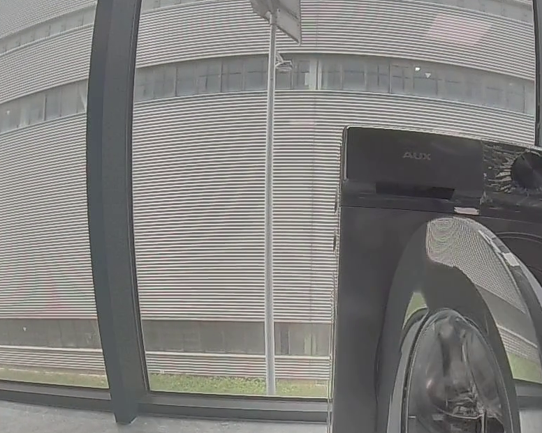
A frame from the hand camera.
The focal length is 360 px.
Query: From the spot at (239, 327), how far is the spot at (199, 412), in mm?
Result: around 353 millimeters
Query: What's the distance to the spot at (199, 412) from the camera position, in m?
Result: around 1.179 meters
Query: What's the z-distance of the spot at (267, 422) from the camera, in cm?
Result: around 113.0 centimeters
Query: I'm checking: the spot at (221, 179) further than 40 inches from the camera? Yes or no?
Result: yes
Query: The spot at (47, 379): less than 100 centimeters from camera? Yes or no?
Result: no
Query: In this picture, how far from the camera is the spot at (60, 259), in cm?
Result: around 135.1 centimeters
